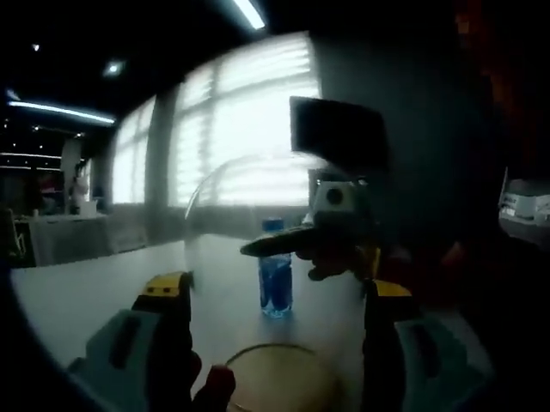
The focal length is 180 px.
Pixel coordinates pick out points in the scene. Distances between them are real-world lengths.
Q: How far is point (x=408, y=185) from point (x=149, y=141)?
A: 311.6 centimetres
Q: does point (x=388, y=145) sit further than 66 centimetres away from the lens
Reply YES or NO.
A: YES
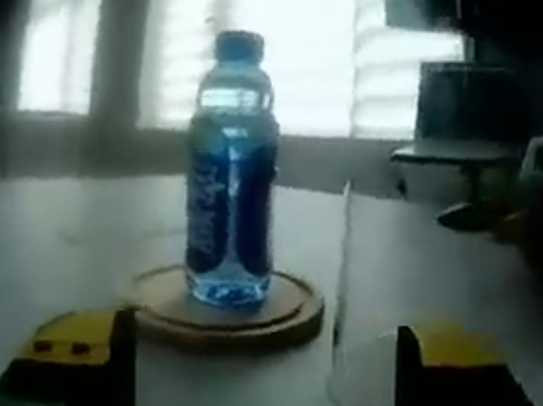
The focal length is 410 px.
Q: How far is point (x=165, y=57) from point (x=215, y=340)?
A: 218.4 centimetres
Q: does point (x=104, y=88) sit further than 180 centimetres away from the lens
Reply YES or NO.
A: YES
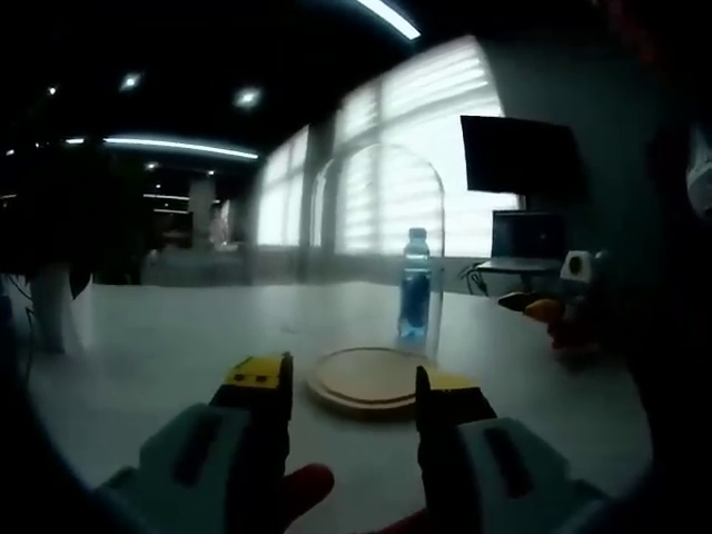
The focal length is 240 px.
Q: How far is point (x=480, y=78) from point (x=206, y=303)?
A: 208.6 centimetres
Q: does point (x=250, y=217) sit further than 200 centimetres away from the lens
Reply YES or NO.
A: YES
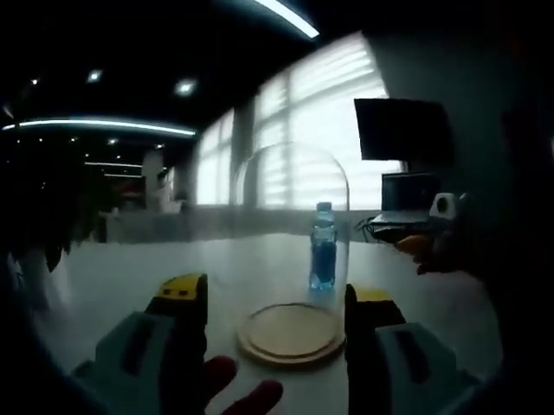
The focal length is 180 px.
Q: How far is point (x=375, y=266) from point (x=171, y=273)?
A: 63.2 centimetres
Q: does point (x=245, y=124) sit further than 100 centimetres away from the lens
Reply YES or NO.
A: YES
